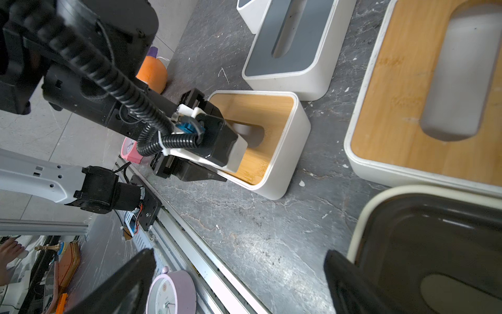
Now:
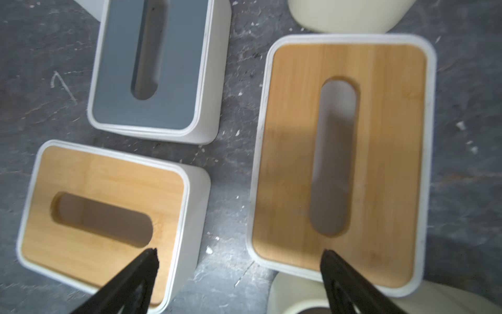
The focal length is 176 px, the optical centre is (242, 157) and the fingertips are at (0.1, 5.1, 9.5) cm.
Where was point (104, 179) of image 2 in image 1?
[239, 108]
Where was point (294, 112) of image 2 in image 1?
[414, 38]
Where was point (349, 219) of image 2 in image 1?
[480, 123]
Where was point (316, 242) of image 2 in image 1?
[427, 145]
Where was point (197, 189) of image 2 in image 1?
[300, 122]
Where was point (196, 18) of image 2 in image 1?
out of view
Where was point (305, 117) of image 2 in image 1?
[427, 40]
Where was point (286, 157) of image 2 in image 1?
[398, 76]
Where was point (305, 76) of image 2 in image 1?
[432, 8]
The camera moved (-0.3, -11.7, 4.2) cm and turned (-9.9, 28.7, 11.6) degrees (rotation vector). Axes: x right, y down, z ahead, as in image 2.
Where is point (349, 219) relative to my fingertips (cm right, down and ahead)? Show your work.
In image 1: (480, 123)
Lens distortion: small
Corrected for the turn = (480, 123) rotated by (9.9, -28.7, -11.6) degrees = (320, 82)
Shift in y = 82 - 219 = -137 px
Pixels from centre = 82 - 157 = -75 px
Depth = (focal length * move down - pixels from centre * move ahead) / shift = (176 * (-11.7) - (-75) * 4.2) / (-137) = (-2059.2 - (-315)) / (-137) = -1744.2 / (-137) = 12.7 cm
Right of the camera: about 7.8 cm
Down from the camera: about 4.2 cm
From the fingertips = (right, down, depth) - fingertips = (7.8, 4.2, 12.7) - (0.1, 5.1, 9.5) = (7.7, -0.9, 3.2) cm
Between the fingers? no
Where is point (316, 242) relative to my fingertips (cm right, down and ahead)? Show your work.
In image 1: (427, 145)
Lens distortion: small
Corrected for the turn = (427, 145) rotated by (9.9, -28.7, -11.6) degrees = (295, 101)
Shift in y = 101 - 242 = -141 px
Pixels from centre = 101 - 157 = -56 px
Depth = (focal length * move down - pixels from centre * move ahead) / shift = (176 * (-11.7) - (-56) * 4.2) / (-141) = (-2059.2 - (-235.2)) / (-141) = -1824 / (-141) = 12.9 cm
Right of the camera: about 5.5 cm
Down from the camera: about 5.8 cm
From the fingertips = (right, down, depth) - fingertips = (5.5, 5.8, 12.9) - (0.1, 5.1, 9.5) = (5.4, 0.7, 3.4) cm
Between the fingers? no
